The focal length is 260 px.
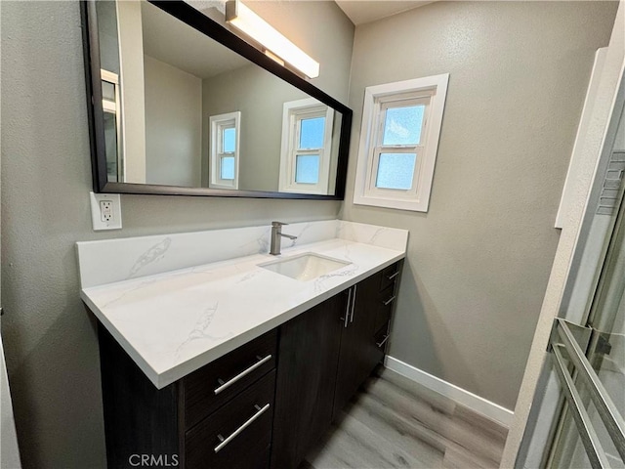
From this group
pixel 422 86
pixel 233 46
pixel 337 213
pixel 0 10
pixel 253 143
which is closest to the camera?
pixel 0 10

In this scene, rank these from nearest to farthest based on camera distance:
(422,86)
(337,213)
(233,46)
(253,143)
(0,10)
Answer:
(0,10)
(233,46)
(253,143)
(422,86)
(337,213)

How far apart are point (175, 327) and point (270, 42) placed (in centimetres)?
132

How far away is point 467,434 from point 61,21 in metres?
2.53

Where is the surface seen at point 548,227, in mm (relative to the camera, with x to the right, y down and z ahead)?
(1285, -40, 1413)

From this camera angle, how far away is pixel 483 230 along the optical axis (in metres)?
1.58

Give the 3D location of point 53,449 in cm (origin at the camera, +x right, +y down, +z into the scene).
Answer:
(-89, 74, 89)

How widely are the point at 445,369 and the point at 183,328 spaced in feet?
5.95

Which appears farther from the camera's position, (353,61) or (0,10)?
(353,61)

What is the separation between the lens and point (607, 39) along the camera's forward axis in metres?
1.22

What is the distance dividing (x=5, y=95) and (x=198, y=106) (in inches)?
22.3

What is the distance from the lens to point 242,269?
1.22 m

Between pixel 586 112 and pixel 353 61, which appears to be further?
pixel 353 61

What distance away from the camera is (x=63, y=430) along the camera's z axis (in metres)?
0.91

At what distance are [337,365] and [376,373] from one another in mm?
869

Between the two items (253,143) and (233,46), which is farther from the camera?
(253,143)

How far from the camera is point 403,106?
1.83 metres

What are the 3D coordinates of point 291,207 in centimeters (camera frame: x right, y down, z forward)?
(-14, -18, 170)

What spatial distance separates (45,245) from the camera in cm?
79

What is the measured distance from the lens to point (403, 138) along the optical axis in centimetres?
184

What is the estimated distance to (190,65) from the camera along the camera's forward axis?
3.48 feet

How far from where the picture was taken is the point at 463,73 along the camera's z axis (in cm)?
156

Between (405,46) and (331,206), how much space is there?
118 centimetres
